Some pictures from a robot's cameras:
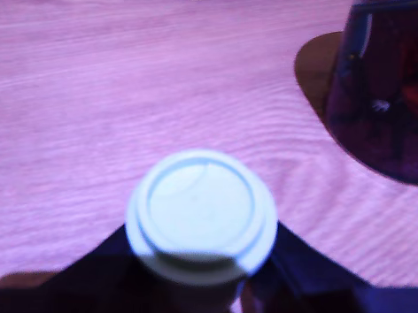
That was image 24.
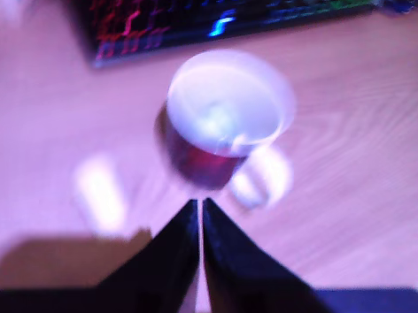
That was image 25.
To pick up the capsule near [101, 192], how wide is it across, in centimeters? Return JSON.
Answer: {"answer_cm": 3.0}
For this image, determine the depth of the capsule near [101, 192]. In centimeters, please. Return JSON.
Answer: {"answer_cm": 28.0}
